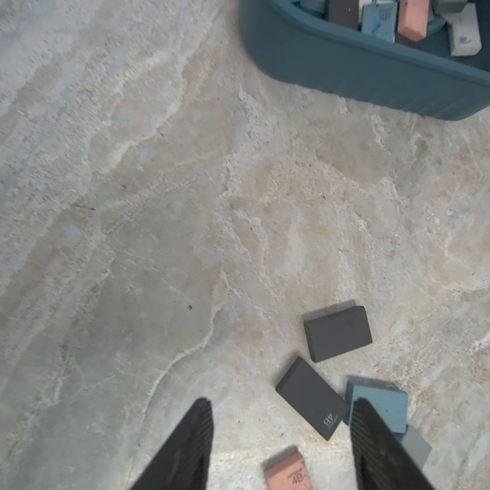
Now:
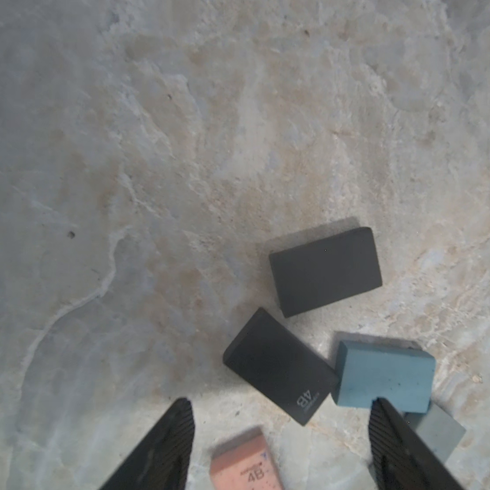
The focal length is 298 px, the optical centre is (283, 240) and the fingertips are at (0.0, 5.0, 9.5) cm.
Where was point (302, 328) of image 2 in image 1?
[324, 371]
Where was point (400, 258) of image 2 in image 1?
[381, 326]
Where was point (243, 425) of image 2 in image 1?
[286, 444]
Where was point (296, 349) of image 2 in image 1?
[321, 386]
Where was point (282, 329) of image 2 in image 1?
[313, 372]
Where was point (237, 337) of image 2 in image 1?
[284, 377]
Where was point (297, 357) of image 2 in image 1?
[323, 390]
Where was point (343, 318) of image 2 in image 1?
[348, 365]
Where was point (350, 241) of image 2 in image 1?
[351, 314]
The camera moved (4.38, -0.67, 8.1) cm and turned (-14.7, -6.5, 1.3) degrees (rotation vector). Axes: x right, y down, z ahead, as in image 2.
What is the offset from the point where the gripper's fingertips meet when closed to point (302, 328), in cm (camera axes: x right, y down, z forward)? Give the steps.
Match in image 1: (324, 371)
Lens distortion: small
Corrected for the turn = (324, 371) rotated by (14.7, 6.5, -1.3) degrees = (357, 288)
Disparity in x = 357 - 302 = 55 px
Pixels from centre = 357 - 283 = 74 px
Depth = (focal length * move right - pixels from centre * move ahead) / disparity = (298 * 4.38 - 74 * 8.1) / 55 = (1305.24 - 599.4) / 55 = 705.84 / 55 = 12.8 cm
Right of the camera ≈ 0.8 cm
Down from the camera ≈ 3.5 cm
Offset = (right, down, depth) - fingertips = (0.8, 3.5, 12.8) - (0.0, 5.0, 9.5) = (0.8, -1.5, 3.3) cm
Between the fingers? no
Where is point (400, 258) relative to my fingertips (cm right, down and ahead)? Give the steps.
Match in image 1: (381, 326)
Lens distortion: small
Corrected for the turn = (381, 326) rotated by (14.7, 6.5, -1.3) degrees = (417, 247)
Disparity in x = 417 - 400 = 17 px
Pixels from centre = 417 - 283 = 134 px
Depth = (focal length * move right - pixels from centre * move ahead) / disparity = (298 * 4.38 - 134 * 8.1) / 17 = (1305.24 - 1085.4) / 17 = 219.84 / 17 = 12.9 cm
Right of the camera = (x - centre x) * depth / focal length = (400 - 283) * 12.9 / 298 = 5.1 cm
Down from the camera = (y - centre y) * depth / focal length = (258 - 240) * 12.9 / 298 = 0.8 cm
Offset = (right, down, depth) - fingertips = (5.1, 0.8, 12.9) - (0.0, 5.0, 9.5) = (5.1, -4.2, 3.4) cm
Between the fingers? no
